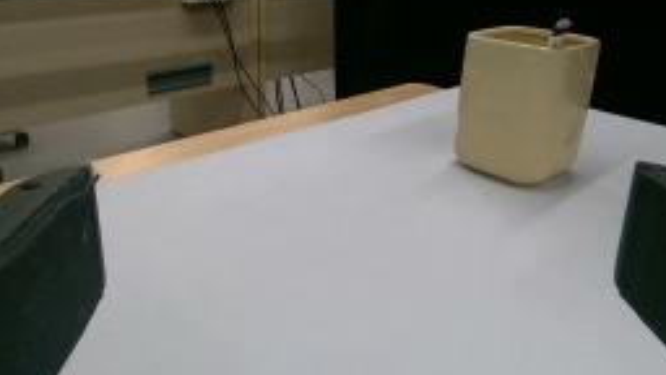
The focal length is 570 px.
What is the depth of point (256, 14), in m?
1.70
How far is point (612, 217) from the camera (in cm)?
39.5
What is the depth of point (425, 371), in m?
0.26
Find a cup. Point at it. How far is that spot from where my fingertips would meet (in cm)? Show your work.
Where the fingertips would meet: pixel (345, 191), depth ≈ 11.4 cm
Cup: pixel (529, 69), depth ≈ 40.3 cm
Ahead = object depth − fingertip depth = 40.3 − 11.4 = 28.9 cm
Right of the fingertips ≈ 15.6 cm
Down from the fingertips ≈ -6.8 cm
Total distance = √(ahead² + right² + down²) = √(28.9² + 15.6² + (-6.8)²) = 33.5 cm
